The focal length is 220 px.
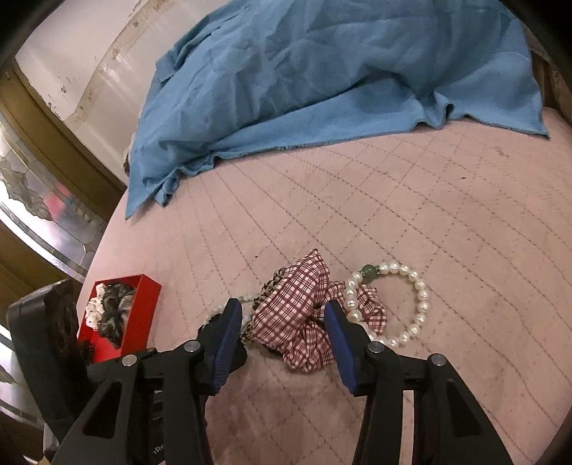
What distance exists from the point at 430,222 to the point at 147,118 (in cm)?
70.9

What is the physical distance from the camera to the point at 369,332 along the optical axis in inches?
5.30

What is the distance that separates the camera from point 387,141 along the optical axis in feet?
0.766

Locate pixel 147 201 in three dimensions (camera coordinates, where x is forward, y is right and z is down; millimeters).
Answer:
(498, -361, -124)

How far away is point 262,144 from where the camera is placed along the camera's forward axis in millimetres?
345

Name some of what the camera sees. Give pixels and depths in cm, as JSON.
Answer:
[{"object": "plaid scrunchie", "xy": [296, 314], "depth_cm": 13.1}, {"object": "red tray", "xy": [142, 307], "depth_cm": 24.1}]

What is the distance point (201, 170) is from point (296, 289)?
1.288 feet

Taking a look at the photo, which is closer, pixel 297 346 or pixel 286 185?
pixel 297 346

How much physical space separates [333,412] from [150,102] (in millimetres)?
805

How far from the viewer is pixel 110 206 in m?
0.901

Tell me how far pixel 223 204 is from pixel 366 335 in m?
0.274

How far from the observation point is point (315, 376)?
14.1 cm

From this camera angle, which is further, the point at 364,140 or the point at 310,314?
the point at 364,140

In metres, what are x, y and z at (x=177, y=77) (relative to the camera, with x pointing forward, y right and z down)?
(0.402, -0.277, -0.452)

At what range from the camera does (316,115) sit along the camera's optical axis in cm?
29.1

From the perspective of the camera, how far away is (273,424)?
13.0 cm

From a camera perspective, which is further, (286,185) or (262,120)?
(262,120)

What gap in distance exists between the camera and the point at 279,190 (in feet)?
0.881
